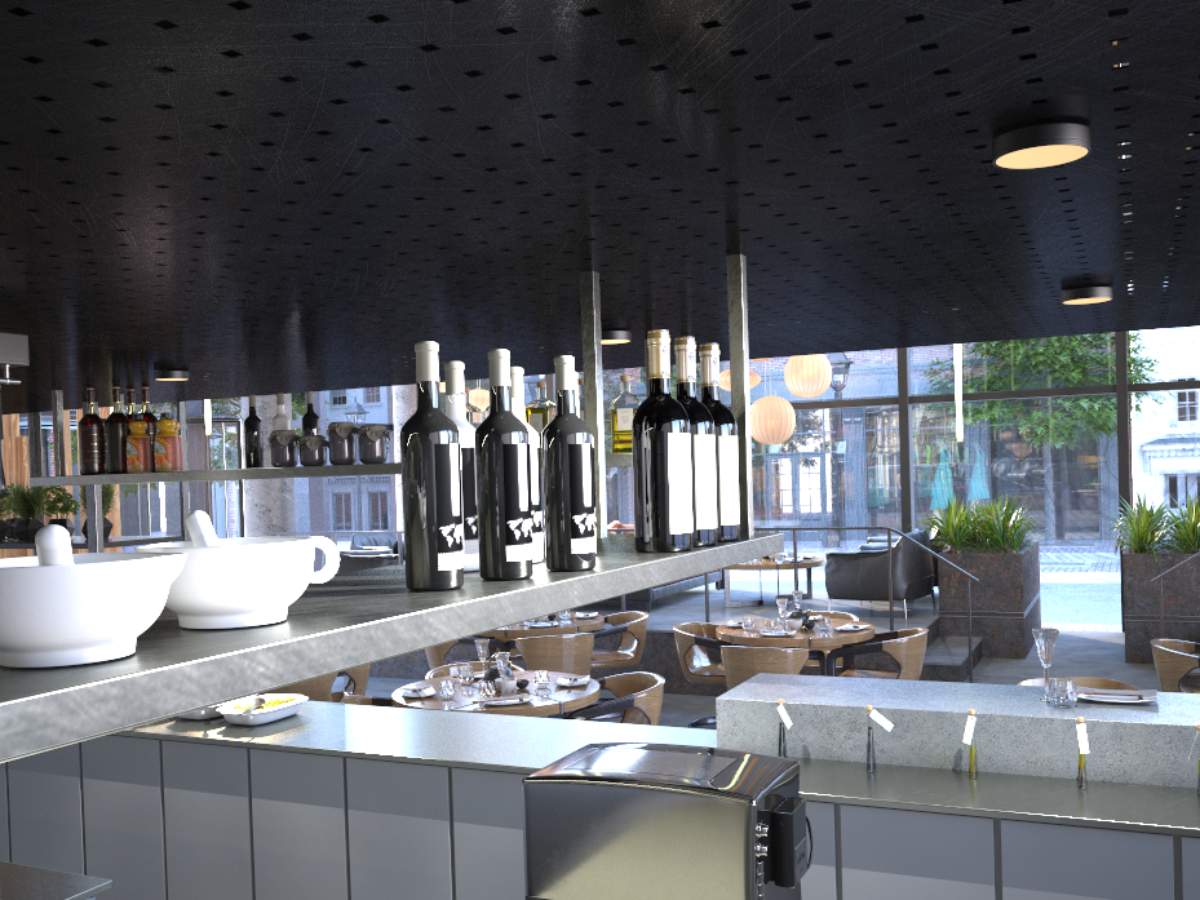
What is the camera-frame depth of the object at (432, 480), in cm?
141.4
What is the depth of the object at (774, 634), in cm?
768.0
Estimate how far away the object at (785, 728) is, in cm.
369.8
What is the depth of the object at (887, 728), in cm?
359.1
